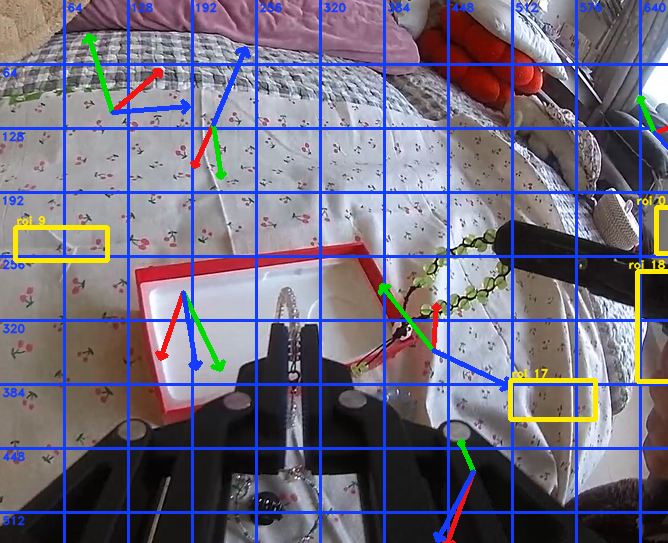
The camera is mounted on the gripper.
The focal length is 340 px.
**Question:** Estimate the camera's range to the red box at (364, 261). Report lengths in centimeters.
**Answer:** 27.8 cm

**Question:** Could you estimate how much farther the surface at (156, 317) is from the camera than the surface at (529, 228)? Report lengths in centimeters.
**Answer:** 6.7 cm

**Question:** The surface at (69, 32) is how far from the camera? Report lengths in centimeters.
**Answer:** 31.6 cm

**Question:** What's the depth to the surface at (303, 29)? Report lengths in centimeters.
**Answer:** 52.6 cm

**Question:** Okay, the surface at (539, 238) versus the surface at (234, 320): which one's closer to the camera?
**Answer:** the surface at (539, 238)

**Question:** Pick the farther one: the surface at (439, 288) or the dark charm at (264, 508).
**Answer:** the surface at (439, 288)

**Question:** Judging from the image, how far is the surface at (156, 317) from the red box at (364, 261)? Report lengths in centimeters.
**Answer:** 16.6 cm

